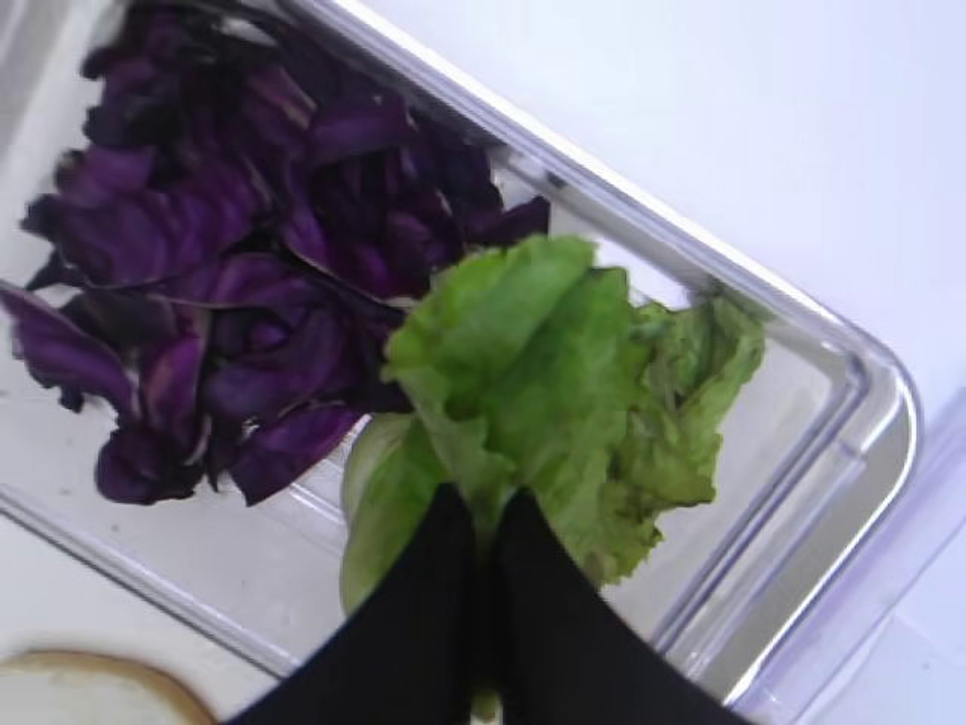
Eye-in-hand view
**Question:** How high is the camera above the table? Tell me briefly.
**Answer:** The camera is at 201 mm.

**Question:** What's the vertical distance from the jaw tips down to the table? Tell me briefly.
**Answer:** I'd estimate 91 mm.

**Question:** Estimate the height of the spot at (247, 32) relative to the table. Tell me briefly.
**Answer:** Its height is 20 mm.

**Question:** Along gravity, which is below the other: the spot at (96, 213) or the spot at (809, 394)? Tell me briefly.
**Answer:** It's the spot at (809, 394).

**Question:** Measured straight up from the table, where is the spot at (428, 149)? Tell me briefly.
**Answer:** Its height is 18 mm.

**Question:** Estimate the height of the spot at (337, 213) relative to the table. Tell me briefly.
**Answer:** Its height is 23 mm.

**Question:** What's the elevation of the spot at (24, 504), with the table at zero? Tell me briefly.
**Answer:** It's 0 mm up.

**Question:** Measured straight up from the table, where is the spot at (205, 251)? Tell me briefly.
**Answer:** It's 26 mm up.

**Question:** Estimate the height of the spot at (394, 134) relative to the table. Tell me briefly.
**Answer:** It's 21 mm up.

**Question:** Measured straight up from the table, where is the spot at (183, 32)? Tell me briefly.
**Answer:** It's 24 mm up.

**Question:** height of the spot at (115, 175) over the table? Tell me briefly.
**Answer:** It's 20 mm up.

